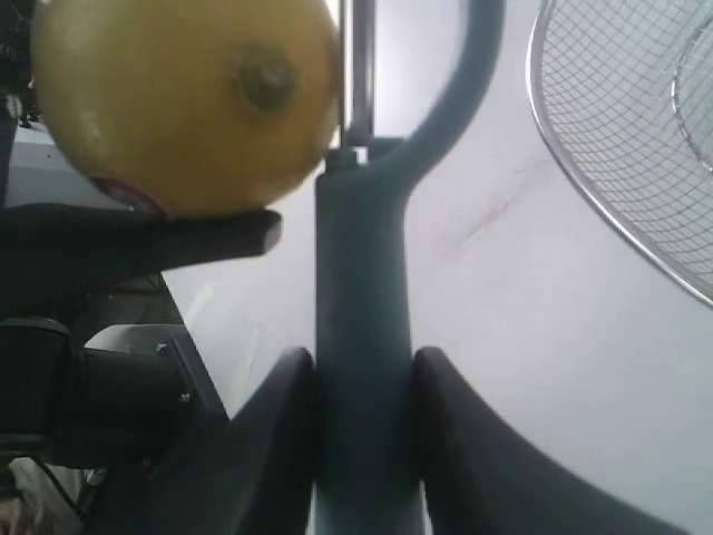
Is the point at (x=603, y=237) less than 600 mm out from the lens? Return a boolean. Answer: True
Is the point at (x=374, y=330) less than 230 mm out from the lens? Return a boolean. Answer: True
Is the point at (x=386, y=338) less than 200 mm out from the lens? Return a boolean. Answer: True
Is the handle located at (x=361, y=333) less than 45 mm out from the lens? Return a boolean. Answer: False
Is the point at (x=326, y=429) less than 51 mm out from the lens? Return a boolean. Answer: False
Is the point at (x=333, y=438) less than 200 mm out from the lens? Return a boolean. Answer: True
